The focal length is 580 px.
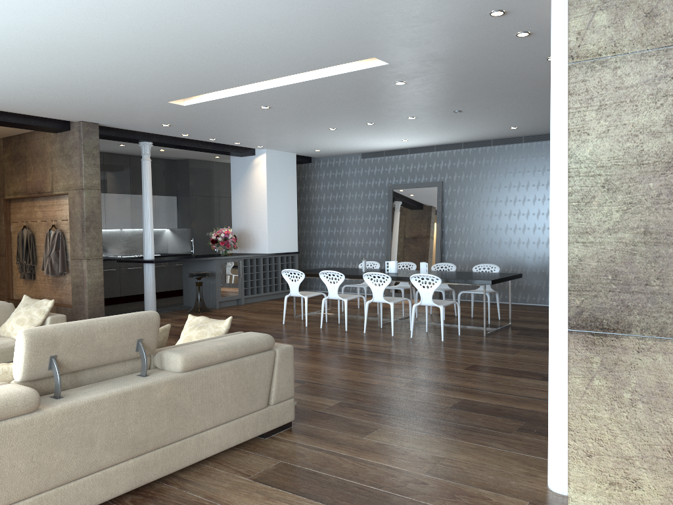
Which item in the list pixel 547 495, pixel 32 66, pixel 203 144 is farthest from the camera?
pixel 203 144

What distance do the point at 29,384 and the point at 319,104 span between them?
541 cm

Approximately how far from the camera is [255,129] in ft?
30.2

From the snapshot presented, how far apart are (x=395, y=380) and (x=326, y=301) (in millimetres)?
3479

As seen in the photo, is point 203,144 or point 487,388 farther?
point 203,144

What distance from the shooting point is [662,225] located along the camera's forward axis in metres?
2.03

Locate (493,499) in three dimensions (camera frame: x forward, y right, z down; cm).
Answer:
(300, 81, 127)

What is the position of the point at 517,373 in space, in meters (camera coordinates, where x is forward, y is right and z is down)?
(5.54, 1.72, 1.15)

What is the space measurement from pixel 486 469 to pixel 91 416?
85.8 inches

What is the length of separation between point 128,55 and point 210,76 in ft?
3.14

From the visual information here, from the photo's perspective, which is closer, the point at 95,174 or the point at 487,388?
the point at 487,388

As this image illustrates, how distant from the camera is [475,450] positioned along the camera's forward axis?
12.0ft

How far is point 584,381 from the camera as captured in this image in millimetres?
2198

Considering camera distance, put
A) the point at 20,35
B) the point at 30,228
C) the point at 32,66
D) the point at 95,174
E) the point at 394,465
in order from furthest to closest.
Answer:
the point at 30,228, the point at 95,174, the point at 32,66, the point at 20,35, the point at 394,465

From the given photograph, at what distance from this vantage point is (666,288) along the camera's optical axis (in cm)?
203

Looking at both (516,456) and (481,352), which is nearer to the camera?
(516,456)

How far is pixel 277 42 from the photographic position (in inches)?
195

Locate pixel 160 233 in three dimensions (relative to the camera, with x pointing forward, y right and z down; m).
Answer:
(13.10, -3.97, -0.44)

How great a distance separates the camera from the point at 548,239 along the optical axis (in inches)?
399

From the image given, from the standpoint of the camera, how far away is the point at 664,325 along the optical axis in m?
2.04

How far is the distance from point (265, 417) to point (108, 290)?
829 centimetres

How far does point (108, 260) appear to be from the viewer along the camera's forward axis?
11.2 m

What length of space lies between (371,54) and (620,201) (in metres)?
3.70
